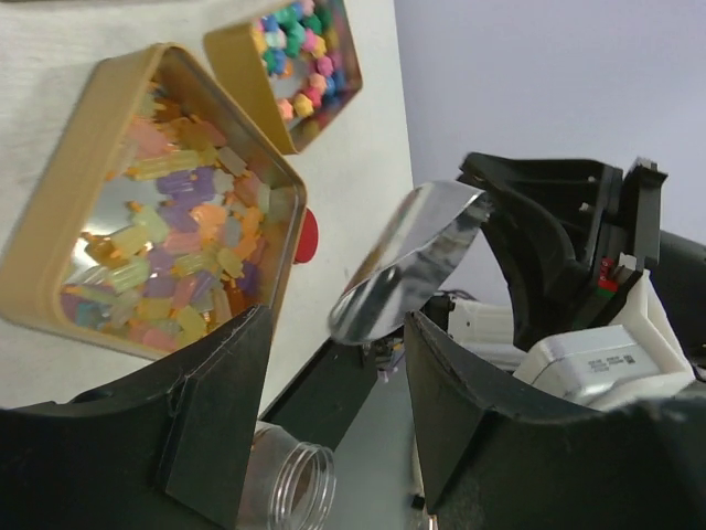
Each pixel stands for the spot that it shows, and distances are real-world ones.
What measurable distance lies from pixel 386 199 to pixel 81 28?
0.522 meters

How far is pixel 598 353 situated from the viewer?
6.44 inches

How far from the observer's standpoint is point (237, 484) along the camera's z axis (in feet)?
0.372

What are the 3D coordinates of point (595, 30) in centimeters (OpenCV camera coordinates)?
(39.2, -38.4, 68.8)

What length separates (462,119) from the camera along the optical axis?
82.5 cm

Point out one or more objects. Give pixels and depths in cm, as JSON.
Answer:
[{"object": "jar", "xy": [292, 487], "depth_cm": 26.8}]

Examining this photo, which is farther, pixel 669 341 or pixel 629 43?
pixel 629 43

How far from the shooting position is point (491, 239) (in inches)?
10.10

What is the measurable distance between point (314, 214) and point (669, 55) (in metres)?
0.613

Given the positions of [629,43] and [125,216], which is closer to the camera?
[125,216]

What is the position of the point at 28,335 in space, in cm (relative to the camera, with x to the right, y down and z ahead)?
(-18.2, 3.7, 24.2)

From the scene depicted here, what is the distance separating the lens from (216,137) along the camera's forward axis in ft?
1.147

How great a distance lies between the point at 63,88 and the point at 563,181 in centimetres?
29.5

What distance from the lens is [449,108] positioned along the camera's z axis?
0.826 metres

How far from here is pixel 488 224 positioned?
254 mm

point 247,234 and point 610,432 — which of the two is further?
point 247,234

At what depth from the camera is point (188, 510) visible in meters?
0.080

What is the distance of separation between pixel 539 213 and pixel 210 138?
25.6cm
